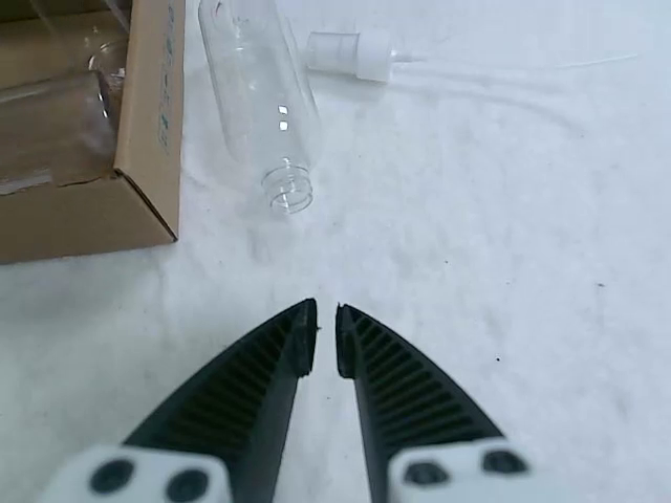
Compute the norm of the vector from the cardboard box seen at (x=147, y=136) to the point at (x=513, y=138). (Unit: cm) approx 19.7 cm
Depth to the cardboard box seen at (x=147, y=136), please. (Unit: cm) The camera is 19.5 cm from the cardboard box seen at (x=147, y=136).
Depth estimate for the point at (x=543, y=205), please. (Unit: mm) I'd say 255 mm.
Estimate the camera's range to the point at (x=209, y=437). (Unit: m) About 0.087 m from the camera.
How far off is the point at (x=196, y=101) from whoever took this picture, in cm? About 27.6 cm from the camera.
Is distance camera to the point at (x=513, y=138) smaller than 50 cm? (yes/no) yes
